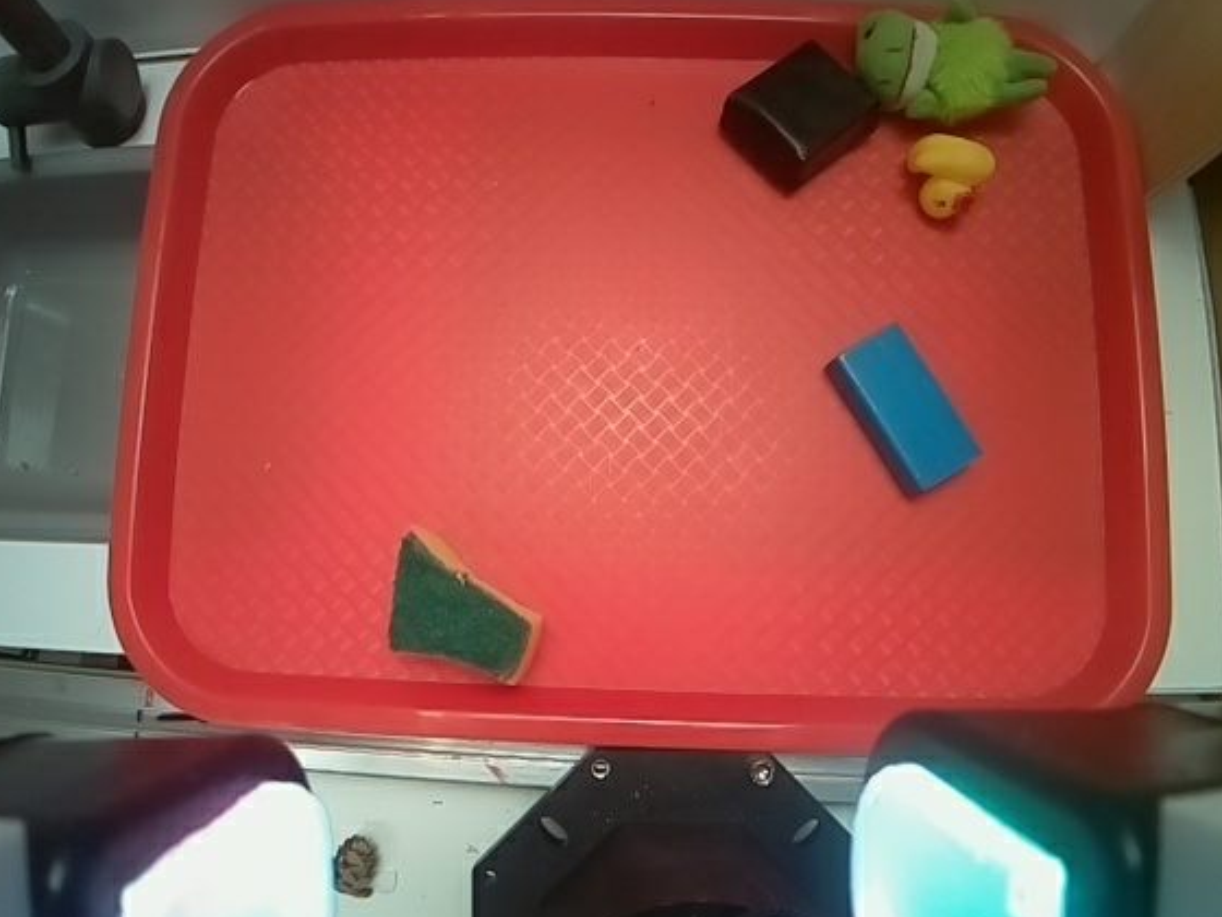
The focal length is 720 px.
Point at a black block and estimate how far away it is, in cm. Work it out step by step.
Location: (801, 112)
Opposite edges: (744, 156), (855, 75)
Size in the image = √((855 - 744)² + (156 - 75)²) = 137 px
Physical size ≈ 5.4 cm
Distance from the camera = focal length · physical size / size in the image = 720 · 5.4 / 137 = 28.4 cm
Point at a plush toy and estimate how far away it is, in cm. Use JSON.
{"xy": [948, 60], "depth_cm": 27.0}
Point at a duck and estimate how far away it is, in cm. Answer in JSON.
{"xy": [952, 175], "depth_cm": 27.3}
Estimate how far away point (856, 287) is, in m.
0.295
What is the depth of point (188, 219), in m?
0.305
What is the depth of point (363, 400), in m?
0.298
